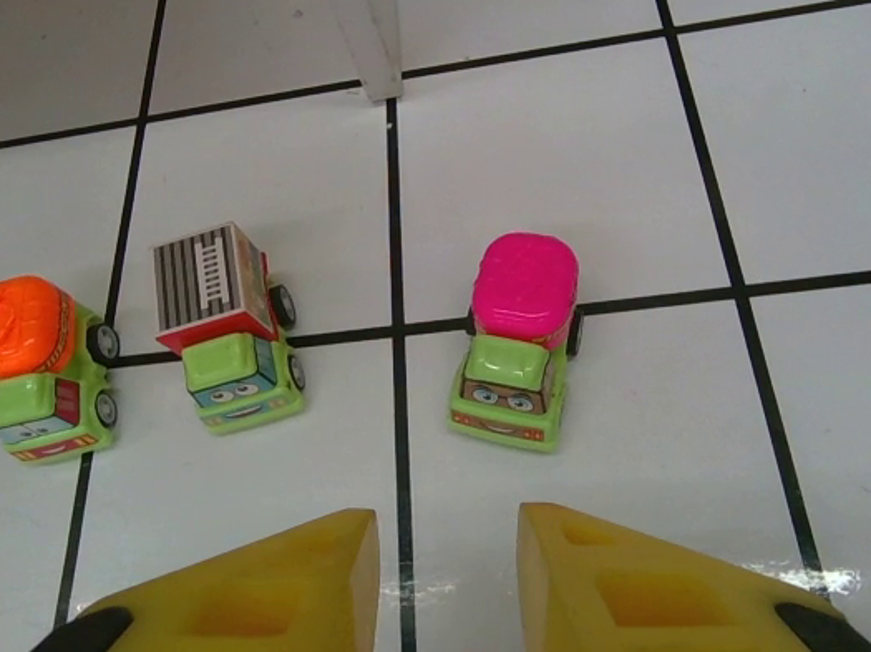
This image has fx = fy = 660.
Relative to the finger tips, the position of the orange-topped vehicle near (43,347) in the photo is higher.
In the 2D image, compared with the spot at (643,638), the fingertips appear higher.
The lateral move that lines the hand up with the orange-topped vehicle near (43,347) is 11 centimeters to the left.
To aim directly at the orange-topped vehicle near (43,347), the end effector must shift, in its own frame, down.
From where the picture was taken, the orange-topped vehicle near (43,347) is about 18 centimeters away.
